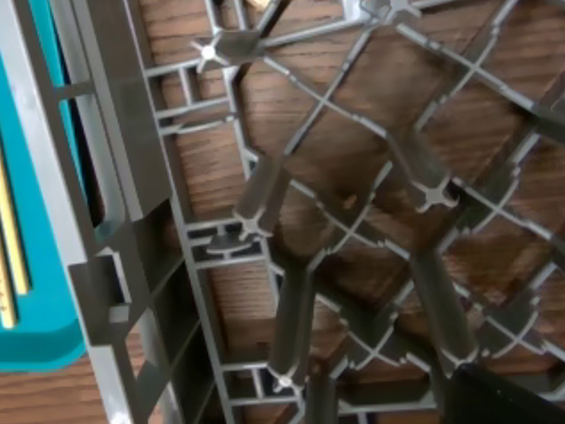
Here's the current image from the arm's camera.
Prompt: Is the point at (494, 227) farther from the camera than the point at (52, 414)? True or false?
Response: False.

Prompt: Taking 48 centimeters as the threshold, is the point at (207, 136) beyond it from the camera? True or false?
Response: False.

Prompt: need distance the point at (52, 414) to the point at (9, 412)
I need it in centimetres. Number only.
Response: 2.9

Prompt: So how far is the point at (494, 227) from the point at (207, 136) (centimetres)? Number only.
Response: 12.8

